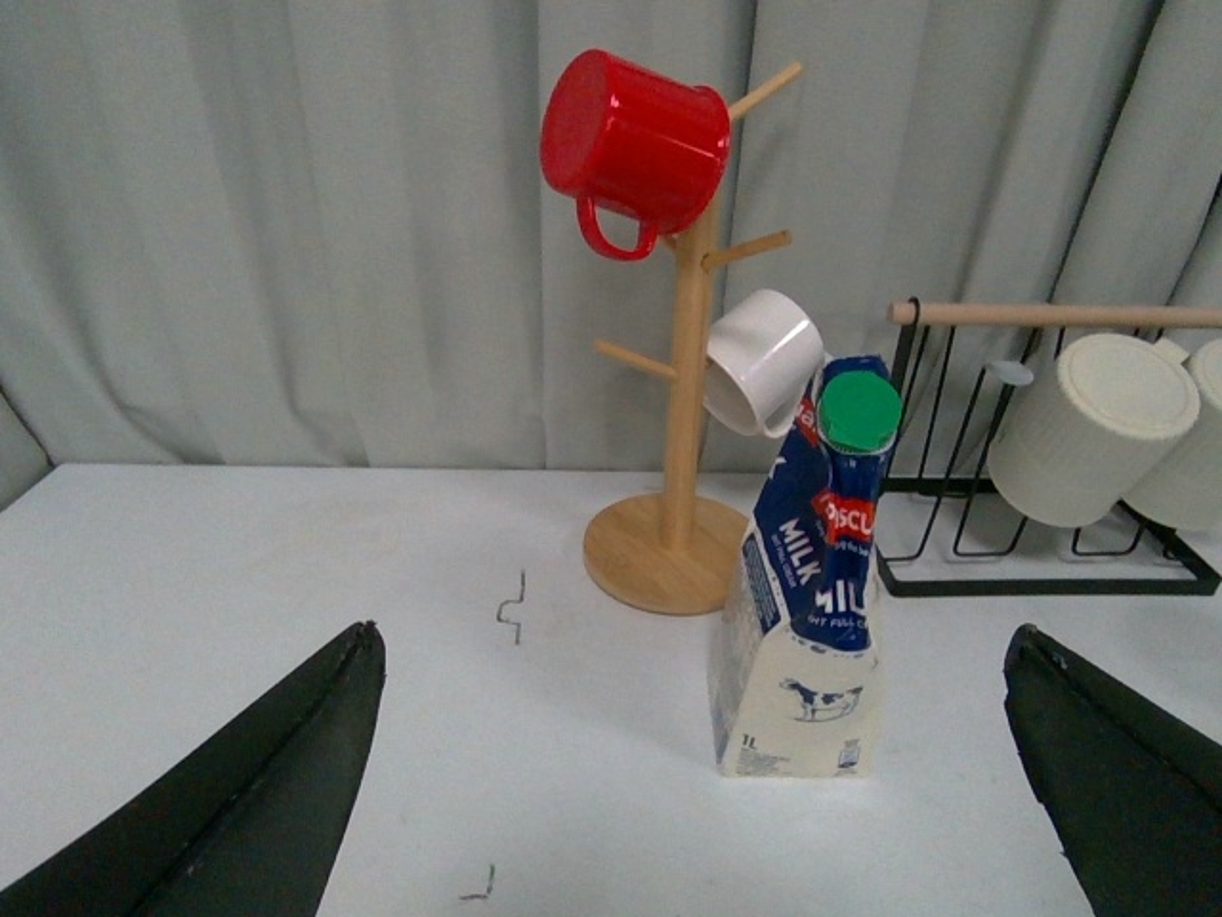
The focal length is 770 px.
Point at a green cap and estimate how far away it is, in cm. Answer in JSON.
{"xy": [860, 402], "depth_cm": 29.1}
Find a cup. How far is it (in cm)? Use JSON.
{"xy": [634, 142], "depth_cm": 34.4}
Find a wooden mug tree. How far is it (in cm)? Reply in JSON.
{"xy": [659, 549], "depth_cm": 51.8}
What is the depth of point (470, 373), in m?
0.562
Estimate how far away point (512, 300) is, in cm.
52.9
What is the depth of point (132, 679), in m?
0.430
